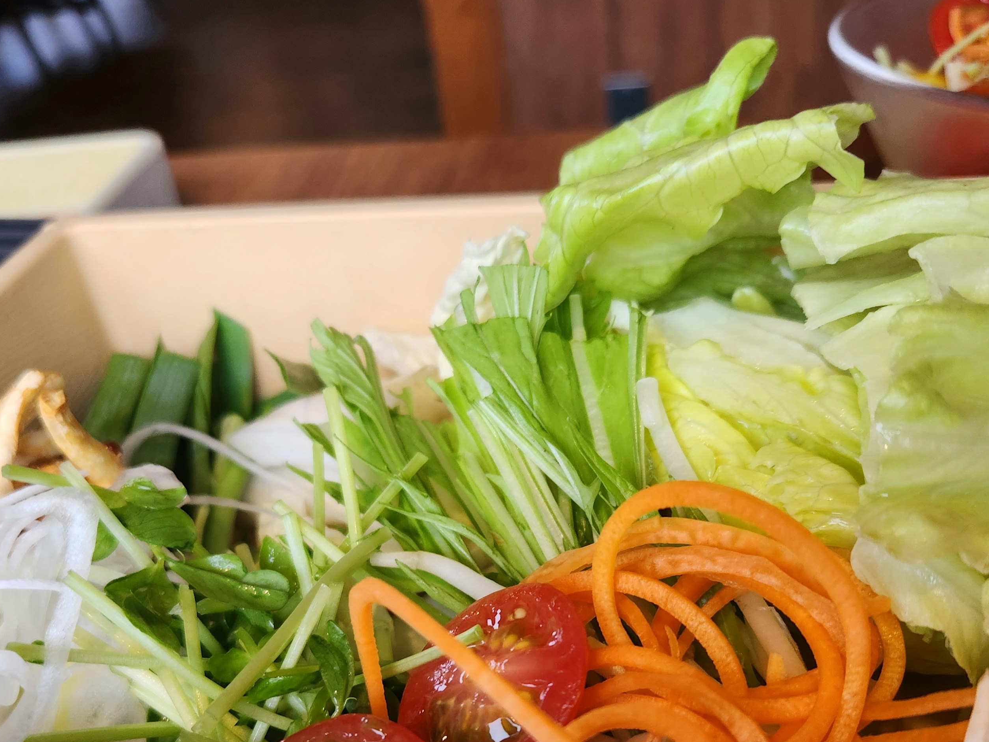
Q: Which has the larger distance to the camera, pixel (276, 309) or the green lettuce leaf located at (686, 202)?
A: pixel (276, 309)
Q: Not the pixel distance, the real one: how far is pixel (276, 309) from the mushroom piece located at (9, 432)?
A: 77 millimeters
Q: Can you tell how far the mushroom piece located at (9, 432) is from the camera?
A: 194 millimeters
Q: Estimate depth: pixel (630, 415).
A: 187 millimeters
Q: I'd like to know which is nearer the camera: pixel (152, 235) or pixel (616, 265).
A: pixel (616, 265)
